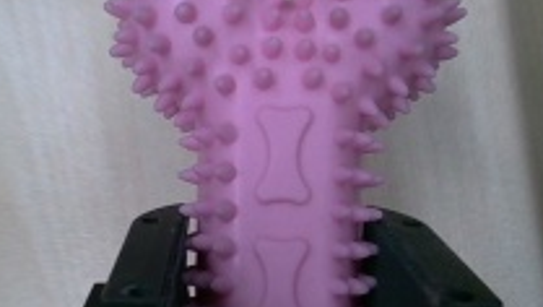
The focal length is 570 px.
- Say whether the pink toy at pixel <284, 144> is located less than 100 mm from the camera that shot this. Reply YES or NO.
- YES.
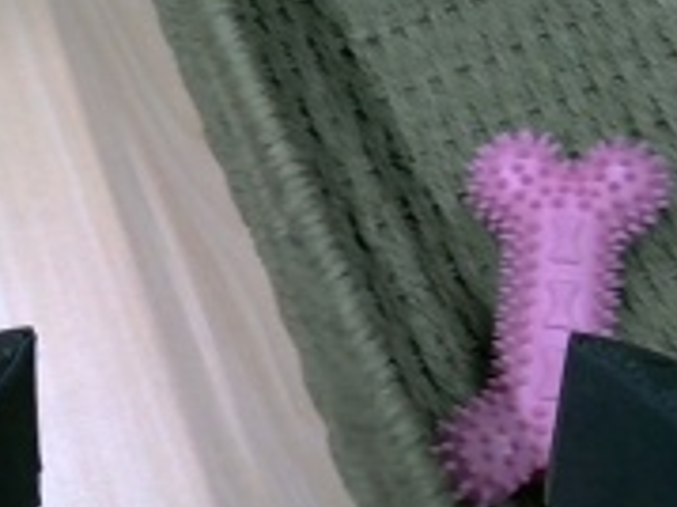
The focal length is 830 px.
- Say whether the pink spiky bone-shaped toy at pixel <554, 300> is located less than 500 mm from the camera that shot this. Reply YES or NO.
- YES.
